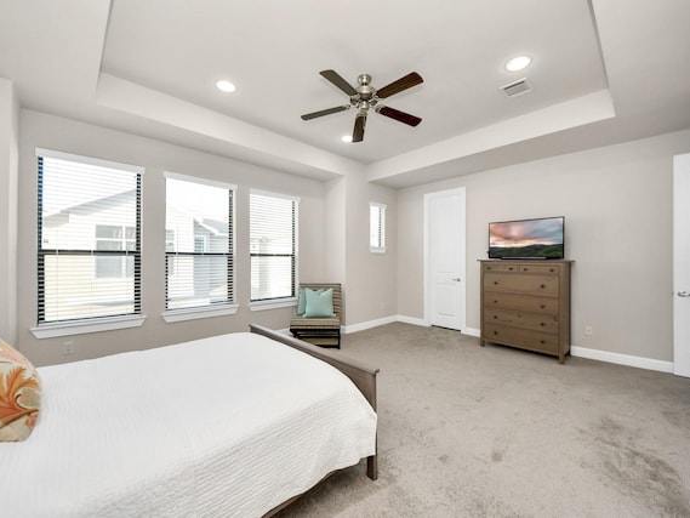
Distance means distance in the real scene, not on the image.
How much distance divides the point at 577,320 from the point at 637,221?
1324 millimetres

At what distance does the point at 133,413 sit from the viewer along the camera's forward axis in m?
1.30

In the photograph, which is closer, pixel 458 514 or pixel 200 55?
pixel 458 514

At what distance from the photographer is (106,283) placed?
3233 millimetres

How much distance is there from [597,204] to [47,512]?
500cm

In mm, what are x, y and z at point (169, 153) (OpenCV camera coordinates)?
(-2037, -1227, 3605)

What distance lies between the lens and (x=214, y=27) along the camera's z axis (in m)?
2.20

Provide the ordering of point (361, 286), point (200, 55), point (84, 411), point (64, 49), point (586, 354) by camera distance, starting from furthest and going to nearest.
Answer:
point (361, 286) > point (586, 354) > point (200, 55) > point (64, 49) > point (84, 411)

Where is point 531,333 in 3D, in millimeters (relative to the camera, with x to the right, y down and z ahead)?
(2310, 911, 3765)

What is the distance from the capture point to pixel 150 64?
2.60 metres

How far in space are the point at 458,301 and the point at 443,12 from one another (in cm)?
398

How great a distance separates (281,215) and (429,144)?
2.39 m

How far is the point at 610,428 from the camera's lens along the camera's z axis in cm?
222

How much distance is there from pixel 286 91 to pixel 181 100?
1115 mm

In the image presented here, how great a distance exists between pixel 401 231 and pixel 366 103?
339 cm

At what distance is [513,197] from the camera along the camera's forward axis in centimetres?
438

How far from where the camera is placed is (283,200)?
4.72 m

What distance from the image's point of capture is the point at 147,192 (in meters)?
3.46

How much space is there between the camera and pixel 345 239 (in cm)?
493

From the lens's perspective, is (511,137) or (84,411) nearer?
(84,411)

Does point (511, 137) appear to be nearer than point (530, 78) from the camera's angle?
No

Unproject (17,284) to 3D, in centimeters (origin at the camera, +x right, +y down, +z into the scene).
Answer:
(-291, 22, 278)

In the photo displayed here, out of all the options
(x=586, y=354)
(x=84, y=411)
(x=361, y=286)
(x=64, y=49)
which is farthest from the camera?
(x=361, y=286)
